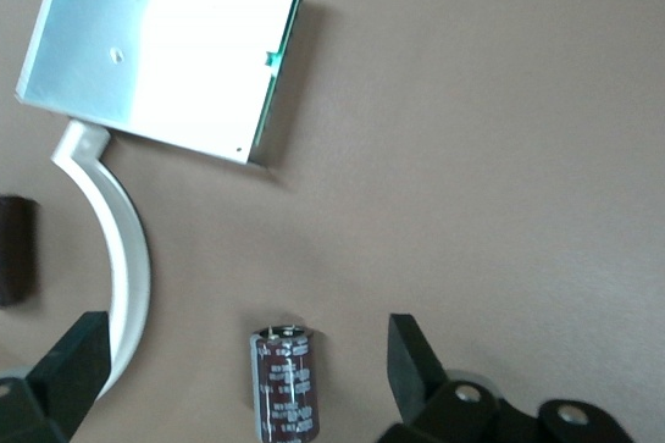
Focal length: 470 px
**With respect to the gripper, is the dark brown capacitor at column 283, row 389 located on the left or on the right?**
Right, as far as I can tell.

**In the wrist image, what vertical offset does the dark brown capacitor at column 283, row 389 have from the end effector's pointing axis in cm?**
Jog 4.4 cm down.

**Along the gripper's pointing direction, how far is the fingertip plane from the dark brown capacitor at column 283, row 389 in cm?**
4.2 cm ahead.

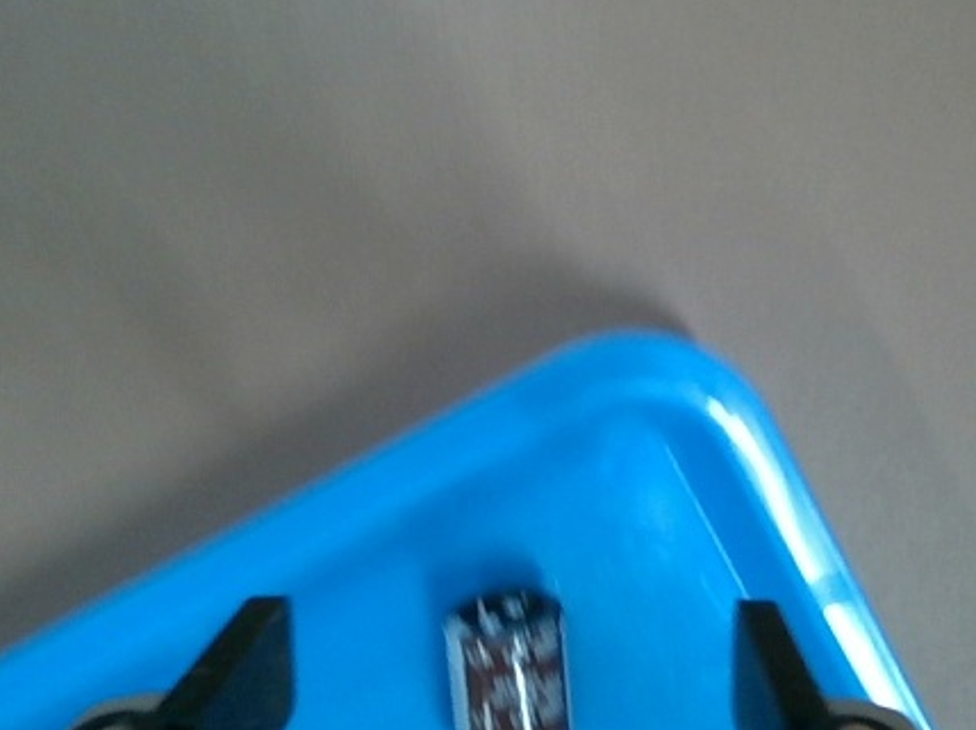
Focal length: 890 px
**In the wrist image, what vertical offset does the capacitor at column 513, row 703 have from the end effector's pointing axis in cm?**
Jog 3.2 cm down.

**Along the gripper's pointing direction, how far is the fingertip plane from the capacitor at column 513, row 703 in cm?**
4.4 cm ahead.

